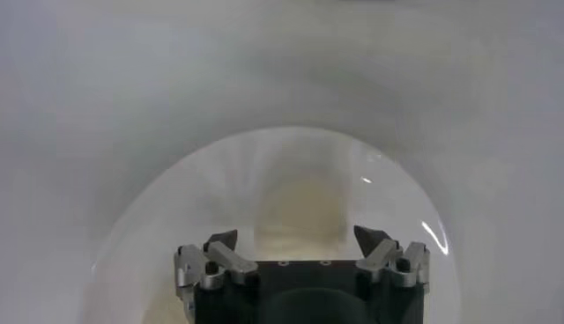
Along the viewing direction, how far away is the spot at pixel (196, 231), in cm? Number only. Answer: 23.1
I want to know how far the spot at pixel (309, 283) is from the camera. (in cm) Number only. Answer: 14.6
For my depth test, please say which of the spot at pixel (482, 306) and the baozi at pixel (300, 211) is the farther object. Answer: spot at pixel (482, 306)
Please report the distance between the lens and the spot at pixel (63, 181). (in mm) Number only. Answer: 216
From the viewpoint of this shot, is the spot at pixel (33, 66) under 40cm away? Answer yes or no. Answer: yes
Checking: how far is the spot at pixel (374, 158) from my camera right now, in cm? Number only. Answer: 24.4
